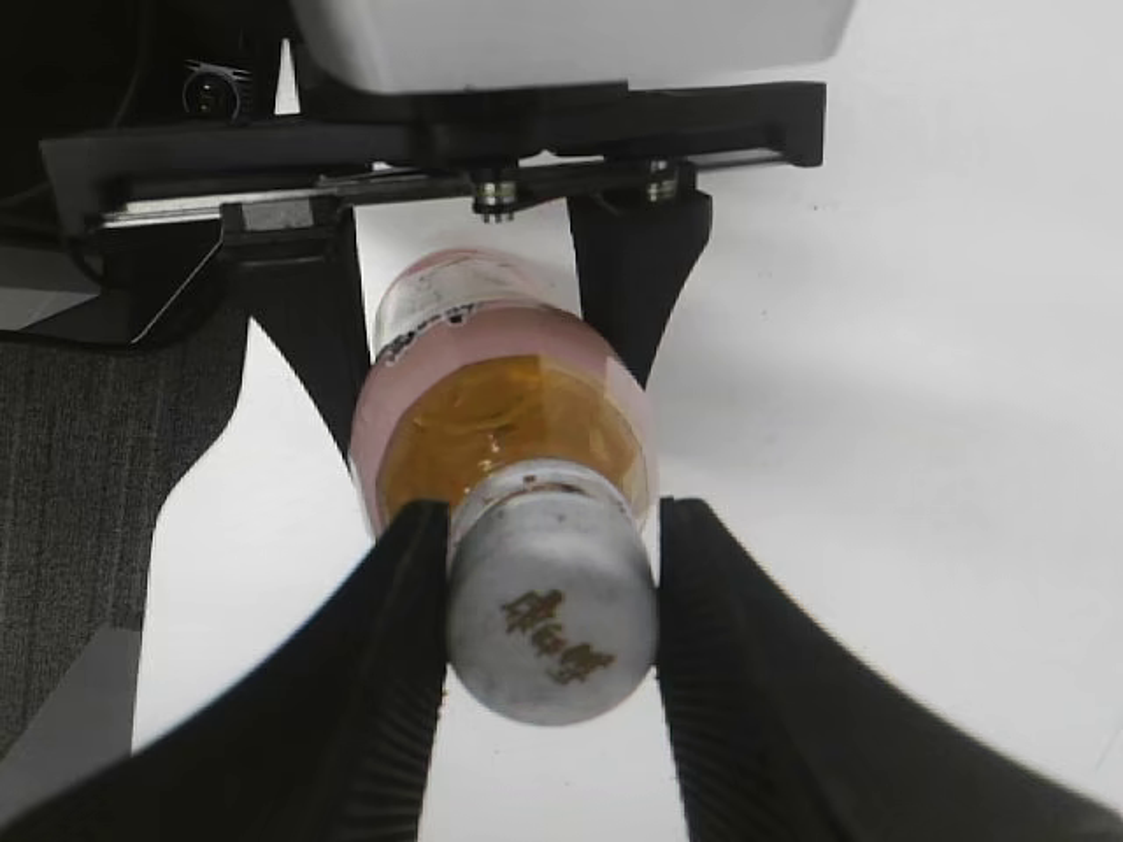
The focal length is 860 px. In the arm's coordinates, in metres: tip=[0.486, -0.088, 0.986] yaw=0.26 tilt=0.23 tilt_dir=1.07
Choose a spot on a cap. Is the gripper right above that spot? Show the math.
Cap: at (550, 611)
Where the gripper would land: (557, 568)
Offset right in the picture ≈ -0.002 m
Offset up in the picture ≈ -0.001 m
Picture right, in the arm's axes = (cos(yaw), sin(yaw)) = (cos(0.26), sin(0.26)) = (0.966, 0.257)
Picture up, in the arm's axes = (-sin(yaw), cos(yaw)) = (-0.257, 0.966)
Move = offset right × picture right + offset up × picture up = -0.002 × (0.966, 0.257) + (-0.001) × (-0.257, 0.966) = (-0.002, -0.001) m
Target = tip + move = (0.486, -0.088) + (-0.002, -0.001) = (0.484, -0.089) m
Length of the move = √((-0.002)² + (-0.001)²) = 0.002 m
Lined up (within 0.02 m)? 0.002 < 0.02, so yes
